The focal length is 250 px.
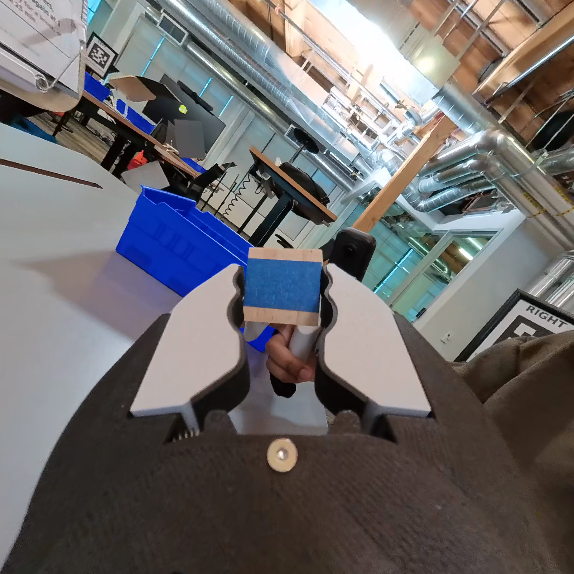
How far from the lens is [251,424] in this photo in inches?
10.13

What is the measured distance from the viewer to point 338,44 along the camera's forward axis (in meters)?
3.599

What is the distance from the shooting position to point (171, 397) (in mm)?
65

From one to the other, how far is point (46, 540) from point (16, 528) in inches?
4.76

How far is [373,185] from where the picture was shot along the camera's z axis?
4.454 metres

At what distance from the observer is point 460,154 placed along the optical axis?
93.37 inches

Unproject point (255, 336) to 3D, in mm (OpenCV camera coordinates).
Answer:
(-31, 48, 247)

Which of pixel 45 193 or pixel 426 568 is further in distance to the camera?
pixel 45 193

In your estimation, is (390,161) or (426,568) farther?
(390,161)

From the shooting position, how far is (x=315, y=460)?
0.163ft

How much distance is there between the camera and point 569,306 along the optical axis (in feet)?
7.604

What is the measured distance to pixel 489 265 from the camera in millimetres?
2780

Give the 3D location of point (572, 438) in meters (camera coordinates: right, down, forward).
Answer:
(0.282, 0.150, 0.251)

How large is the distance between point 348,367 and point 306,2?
5013 millimetres

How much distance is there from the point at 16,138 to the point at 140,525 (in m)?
0.690

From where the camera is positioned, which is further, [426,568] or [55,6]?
[55,6]

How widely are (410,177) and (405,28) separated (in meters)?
1.238

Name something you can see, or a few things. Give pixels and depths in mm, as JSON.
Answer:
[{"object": "grey table", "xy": [52, 292], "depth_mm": 226}, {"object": "blue bin", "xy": [181, 243], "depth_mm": 350}, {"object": "wooden cube", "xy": [282, 286], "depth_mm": 125}]
